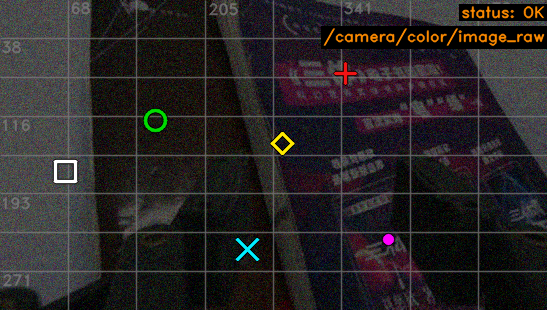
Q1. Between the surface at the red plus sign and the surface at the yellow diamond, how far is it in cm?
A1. approx. 6.7 cm

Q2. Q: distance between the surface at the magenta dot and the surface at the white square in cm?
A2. approx. 12.4 cm

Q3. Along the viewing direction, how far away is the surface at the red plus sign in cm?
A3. approx. 17.9 cm

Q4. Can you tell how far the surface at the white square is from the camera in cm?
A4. approx. 12.9 cm

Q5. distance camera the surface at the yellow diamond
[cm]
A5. approx. 13.6 cm

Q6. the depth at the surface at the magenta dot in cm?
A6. approx. 13.4 cm

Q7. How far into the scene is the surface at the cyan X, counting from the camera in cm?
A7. approx. 13.2 cm

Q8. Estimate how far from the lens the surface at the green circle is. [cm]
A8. approx. 14.6 cm

